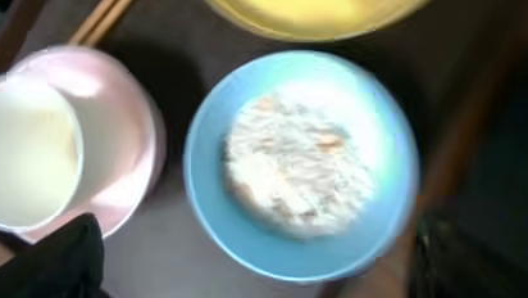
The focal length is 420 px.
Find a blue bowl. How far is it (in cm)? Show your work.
Pixel: (324, 258)
Edge pixels: (218, 83), (385, 250)
Span in the image = √((385 - 218)² + (250 - 83)²) = 236 px
True span ≈ 13.3 cm
Distance = focal length × true span / span in the image = 420 × 13.3 / 236 = 23.7 cm
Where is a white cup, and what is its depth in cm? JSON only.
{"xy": [40, 149], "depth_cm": 24.5}
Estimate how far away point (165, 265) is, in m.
0.277
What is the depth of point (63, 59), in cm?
24.9
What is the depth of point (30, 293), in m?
0.067
